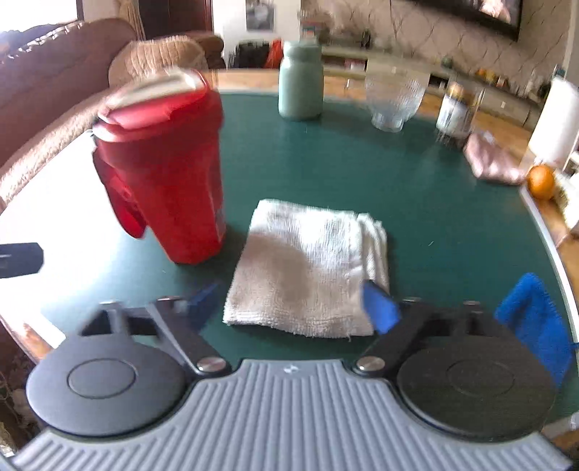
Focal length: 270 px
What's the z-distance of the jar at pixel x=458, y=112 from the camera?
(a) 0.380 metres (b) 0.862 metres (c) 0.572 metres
a

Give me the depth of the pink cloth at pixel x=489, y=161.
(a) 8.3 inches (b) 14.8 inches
b

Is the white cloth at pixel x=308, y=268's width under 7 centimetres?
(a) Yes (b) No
b

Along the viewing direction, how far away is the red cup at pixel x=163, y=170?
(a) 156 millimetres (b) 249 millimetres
a

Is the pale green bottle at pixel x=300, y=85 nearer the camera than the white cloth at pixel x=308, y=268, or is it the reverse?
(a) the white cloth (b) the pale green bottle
a

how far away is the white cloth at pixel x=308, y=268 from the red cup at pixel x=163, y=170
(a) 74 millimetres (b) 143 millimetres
b

